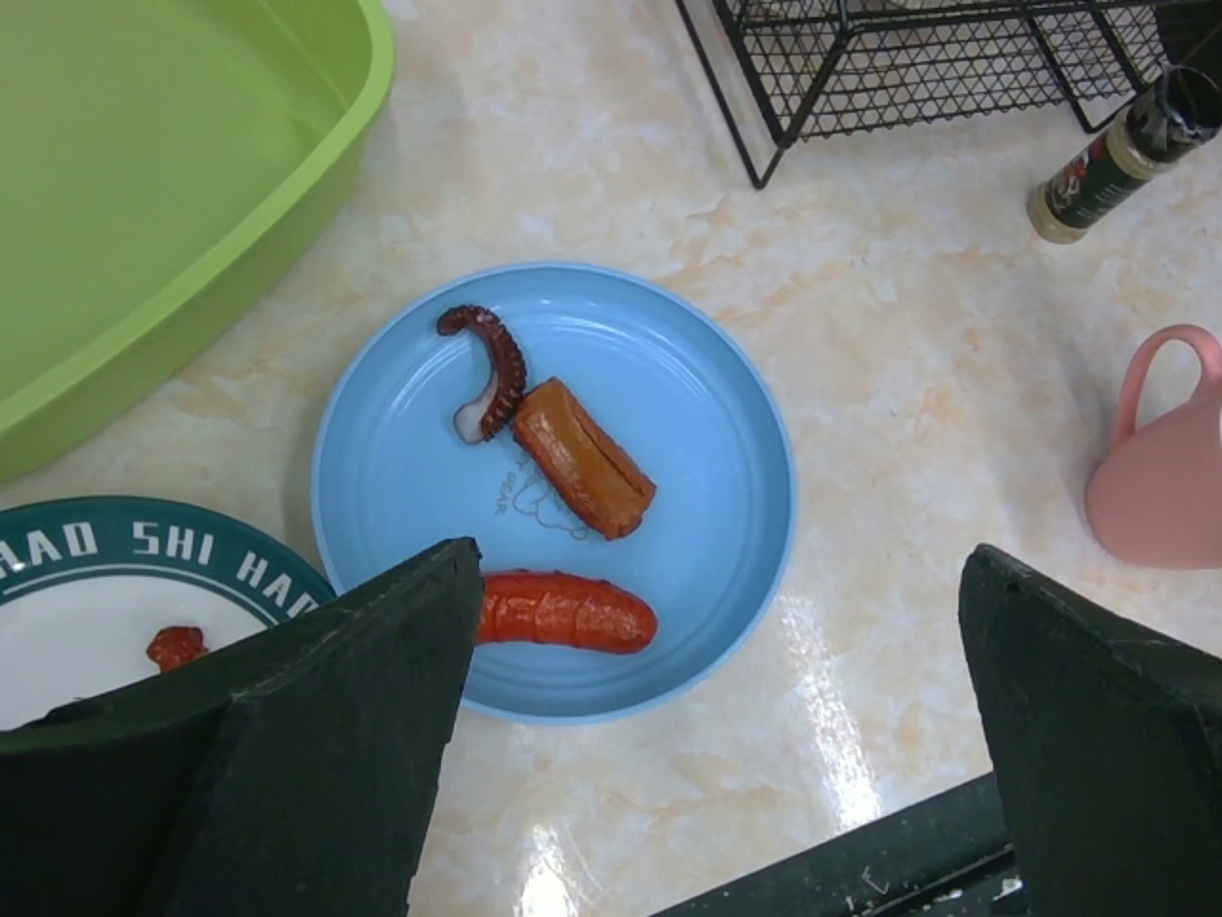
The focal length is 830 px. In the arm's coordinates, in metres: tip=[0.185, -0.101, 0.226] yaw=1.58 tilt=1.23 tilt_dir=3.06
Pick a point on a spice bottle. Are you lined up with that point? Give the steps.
Spice bottle: pixel (1121, 153)
Where the gripper would land if lowered vertically: (586, 673)
Offset right in the image ≈ 0.253 m
Offset up in the image ≈ 0.263 m
Image right, in the arm's axes = (cos(yaw), sin(yaw)) = (cos(1.58), sin(1.58)) = (-0.009, 1.000)
Image up, in the arm's axes = (-sin(yaw), cos(yaw)) = (-1.000, -0.009)
Move = offset right × image right + offset up × image up = 0.253 × (-0.009, 1.000) + 0.263 × (-1.000, -0.009) = (-0.265, 0.251) m
New position = tip + move = (0.185, -0.101) + (-0.265, 0.251) = (-0.080, 0.150) m
Length of the move = √((-0.265)² + 0.251²) = 0.365 m
Lined up (within 0.02 m)? 0.365 ≥ 0.02, so no
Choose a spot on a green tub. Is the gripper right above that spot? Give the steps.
Green tub: pixel (81, 211)
Where the gripper would land if lowered vertically: (586, 673)
Offset right in the image ≈ -0.226 m
Offset up in the image ≈ 0.183 m
Image right, in the arm's axes = (cos(yaw), sin(yaw)) = (cos(1.58), sin(1.58)) = (-0.009, 1.000)
Image up, in the arm's axes = (-sin(yaw), cos(yaw)) = (-1.000, -0.009)
Move = offset right × image right + offset up × image up = -0.226 × (-0.009, 1.000) + 0.183 × (-1.000, -0.009) = (-0.181, -0.228) m
New position = tip + move = (0.185, -0.101) + (-0.181, -0.228) = (0.004, -0.329) m
Length of the move = √((-0.181)² + (-0.228)²) = 0.291 m
Lined up (within 0.02 m)? 0.291 ≥ 0.02, so no
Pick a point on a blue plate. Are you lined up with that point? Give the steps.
Blue plate: pixel (692, 440)
Where the gripper would land if lowered vertically: (586, 673)
Offset right in the image ≈ 0.043 m
Offset up in the image ≈ 0.108 m
Image right, in the arm's axes = (cos(yaw), sin(yaw)) = (cos(1.58), sin(1.58)) = (-0.009, 1.000)
Image up, in the arm's axes = (-sin(yaw), cos(yaw)) = (-1.000, -0.009)
Move = offset right × image right + offset up × image up = 0.043 × (-0.009, 1.000) + 0.108 × (-1.000, -0.009) = (-0.108, 0.042) m
New position = tip + move = (0.185, -0.101) + (-0.108, 0.042) = (0.077, -0.059) m
Length of the move = √((-0.108)² + 0.042²) = 0.116 m
Lined up (within 0.02 m)? 0.116 ≥ 0.02, so no
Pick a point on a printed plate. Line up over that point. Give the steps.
Printed plate: pixel (62, 554)
Where the gripper would land if lowered vertically: (586, 673)
Offset right in the image ≈ -0.194 m
Offset up in the image ≈ 0.034 m
Image right, in the arm's axes = (cos(yaw), sin(yaw)) = (cos(1.58), sin(1.58)) = (-0.009, 1.000)
Image up, in the arm's axes = (-sin(yaw), cos(yaw)) = (-1.000, -0.009)
Move = offset right × image right + offset up × image up = -0.194 × (-0.009, 1.000) + 0.034 × (-1.000, -0.009) = (-0.032, -0.194) m
New position = tip + move = (0.185, -0.101) + (-0.032, -0.194) = (0.153, -0.295) m
Length of the move = √((-0.032)² + (-0.194)²) = 0.197 m
Lined up before moving (within 0.02 m)? 0.197 ≥ 0.02, so no
